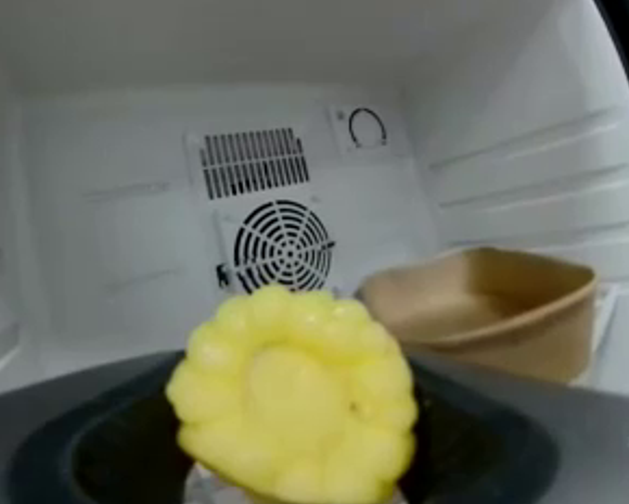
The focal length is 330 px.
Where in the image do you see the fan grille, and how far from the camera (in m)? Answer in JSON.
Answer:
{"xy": [278, 244], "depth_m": 0.255}

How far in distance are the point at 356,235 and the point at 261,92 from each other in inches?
5.97

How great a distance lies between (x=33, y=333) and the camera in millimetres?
156

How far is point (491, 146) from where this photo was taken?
26.7 cm

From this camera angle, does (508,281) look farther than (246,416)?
Yes

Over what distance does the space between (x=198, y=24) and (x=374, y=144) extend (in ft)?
0.684

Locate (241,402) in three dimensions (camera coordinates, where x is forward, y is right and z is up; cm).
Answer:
(8.3, -1.8, -4.0)

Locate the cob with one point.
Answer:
(293, 396)

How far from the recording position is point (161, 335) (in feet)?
0.690

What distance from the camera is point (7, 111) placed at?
136 millimetres

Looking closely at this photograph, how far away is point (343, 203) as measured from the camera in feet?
0.957

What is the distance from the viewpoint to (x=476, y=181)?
29.1cm

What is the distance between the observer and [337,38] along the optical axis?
205mm

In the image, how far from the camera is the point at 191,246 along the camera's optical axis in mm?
223

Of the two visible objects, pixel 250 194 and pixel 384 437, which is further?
pixel 250 194

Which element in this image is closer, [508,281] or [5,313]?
[5,313]

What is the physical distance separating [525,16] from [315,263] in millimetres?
263

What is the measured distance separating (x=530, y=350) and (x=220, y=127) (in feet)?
0.796

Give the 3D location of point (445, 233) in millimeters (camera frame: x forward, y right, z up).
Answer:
(332, 136, 16)
